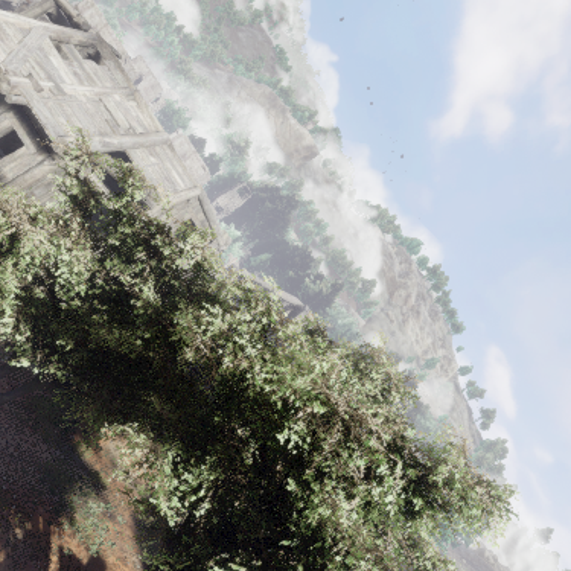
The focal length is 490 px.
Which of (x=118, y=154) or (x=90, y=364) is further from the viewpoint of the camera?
(x=118, y=154)

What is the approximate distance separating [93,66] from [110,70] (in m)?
0.88

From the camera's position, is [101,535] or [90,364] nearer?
[90,364]

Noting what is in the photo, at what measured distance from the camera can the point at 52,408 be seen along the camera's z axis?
15.8 m

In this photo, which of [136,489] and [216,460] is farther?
[136,489]

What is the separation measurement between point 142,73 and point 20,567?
84723 millimetres

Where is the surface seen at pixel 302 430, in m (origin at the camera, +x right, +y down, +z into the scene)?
(0.21, 1.87, 6.01)

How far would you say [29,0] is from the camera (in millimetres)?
43318

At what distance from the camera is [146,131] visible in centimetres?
2013

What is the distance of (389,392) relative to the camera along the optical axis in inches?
391

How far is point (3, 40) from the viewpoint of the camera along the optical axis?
15.9 metres

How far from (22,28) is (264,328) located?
48.8 feet

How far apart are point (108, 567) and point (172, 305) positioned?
6932mm

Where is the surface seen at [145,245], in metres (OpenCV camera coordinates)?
(-2.82, -0.72, 9.93)

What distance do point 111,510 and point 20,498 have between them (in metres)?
3.79

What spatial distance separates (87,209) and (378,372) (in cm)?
760

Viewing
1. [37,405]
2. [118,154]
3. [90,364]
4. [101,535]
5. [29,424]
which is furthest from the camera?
[118,154]

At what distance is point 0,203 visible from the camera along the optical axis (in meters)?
8.15

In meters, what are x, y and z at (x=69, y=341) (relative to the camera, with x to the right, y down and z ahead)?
(-3.99, 1.10, 8.91)

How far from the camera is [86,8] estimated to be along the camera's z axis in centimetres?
4970

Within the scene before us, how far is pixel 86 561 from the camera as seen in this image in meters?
11.1

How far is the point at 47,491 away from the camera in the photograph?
1193 cm

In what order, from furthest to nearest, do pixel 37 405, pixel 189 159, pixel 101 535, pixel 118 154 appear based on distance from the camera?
pixel 189 159, pixel 118 154, pixel 37 405, pixel 101 535
